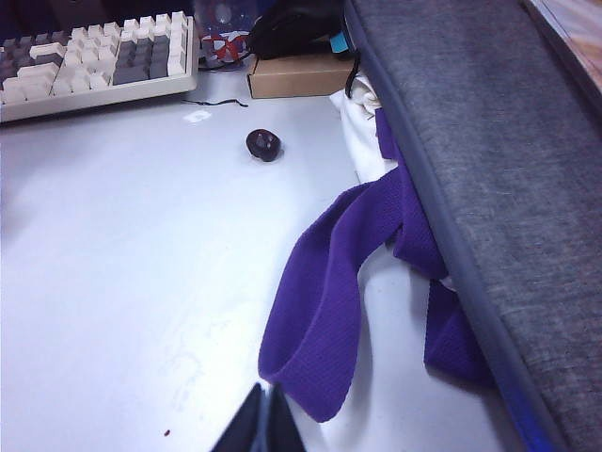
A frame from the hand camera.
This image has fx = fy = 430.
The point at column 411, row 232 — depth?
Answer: around 23.2cm
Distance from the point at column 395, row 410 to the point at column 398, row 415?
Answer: around 0.3cm
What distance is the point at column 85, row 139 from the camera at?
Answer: around 44.4cm
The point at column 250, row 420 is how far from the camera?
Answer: around 8.4cm
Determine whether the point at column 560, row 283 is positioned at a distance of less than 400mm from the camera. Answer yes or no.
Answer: yes
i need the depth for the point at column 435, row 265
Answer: around 23.9cm
